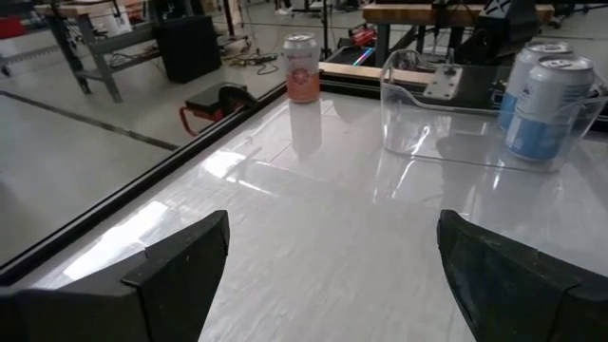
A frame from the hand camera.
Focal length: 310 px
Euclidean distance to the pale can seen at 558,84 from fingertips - 39.4 cm
